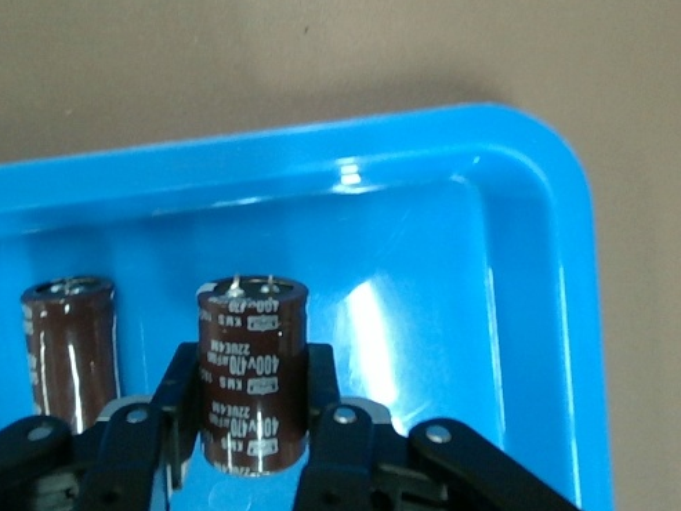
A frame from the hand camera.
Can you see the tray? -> yes
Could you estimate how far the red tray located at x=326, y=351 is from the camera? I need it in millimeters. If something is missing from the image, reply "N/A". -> N/A
